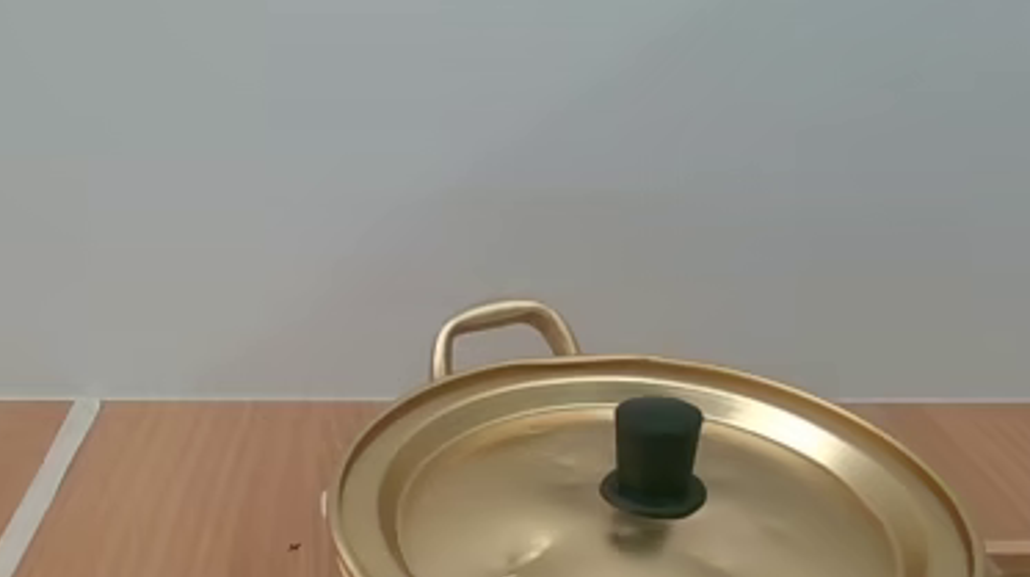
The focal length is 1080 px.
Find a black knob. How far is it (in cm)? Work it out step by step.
Position in the image: (653, 484)
Endpoints: (654, 398), (654, 517)
Apparent size = 517 − 398 = 119 px
Real size ≈ 3.1 cm
Depth = focal length × real size ÷ apparent size = 1080 × 3.1 ÷ 119 = 28.1 cm
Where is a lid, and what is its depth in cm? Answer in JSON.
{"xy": [653, 539], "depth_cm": 26.9}
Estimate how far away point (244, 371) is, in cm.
49.0
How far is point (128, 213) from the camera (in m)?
0.451
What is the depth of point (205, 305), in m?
0.473
